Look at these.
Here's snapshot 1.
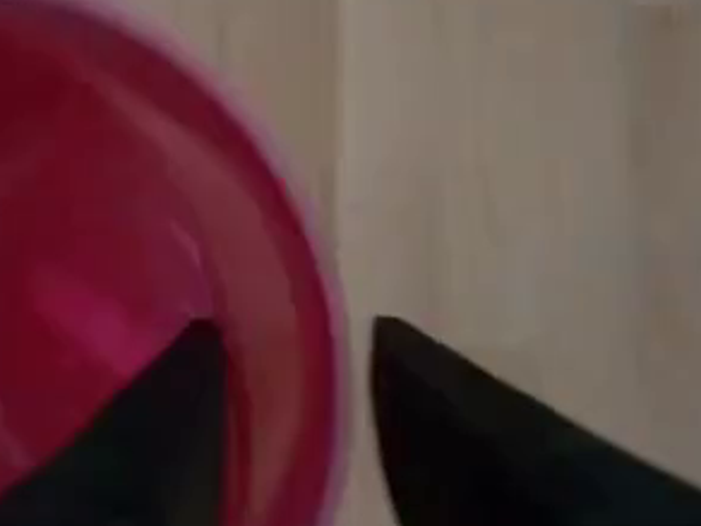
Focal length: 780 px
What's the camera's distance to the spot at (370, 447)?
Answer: 282 millimetres
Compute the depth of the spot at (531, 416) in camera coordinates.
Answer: 78 millimetres
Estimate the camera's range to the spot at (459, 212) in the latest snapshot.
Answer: 301 millimetres
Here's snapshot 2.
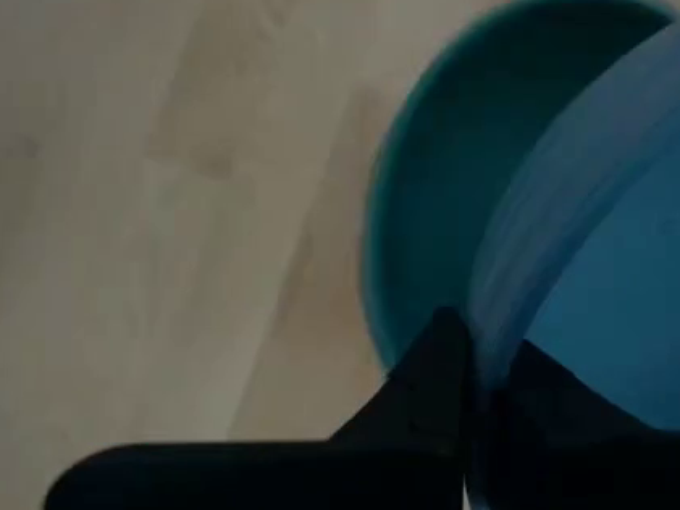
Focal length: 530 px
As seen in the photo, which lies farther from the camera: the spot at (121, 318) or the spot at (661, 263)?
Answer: the spot at (121, 318)
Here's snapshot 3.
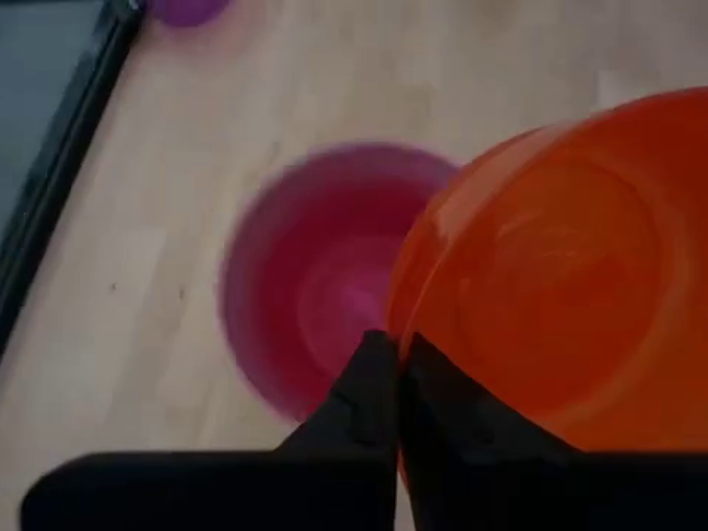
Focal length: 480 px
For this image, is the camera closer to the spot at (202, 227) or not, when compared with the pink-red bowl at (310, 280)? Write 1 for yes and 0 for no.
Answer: 0
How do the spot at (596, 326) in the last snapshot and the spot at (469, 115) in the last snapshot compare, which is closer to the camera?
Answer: the spot at (596, 326) in the last snapshot
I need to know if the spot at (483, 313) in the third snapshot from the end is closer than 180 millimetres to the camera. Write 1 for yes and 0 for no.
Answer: 0
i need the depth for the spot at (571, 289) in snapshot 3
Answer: 144 millimetres
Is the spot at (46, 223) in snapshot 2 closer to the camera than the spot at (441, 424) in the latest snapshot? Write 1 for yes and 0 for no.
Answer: 0
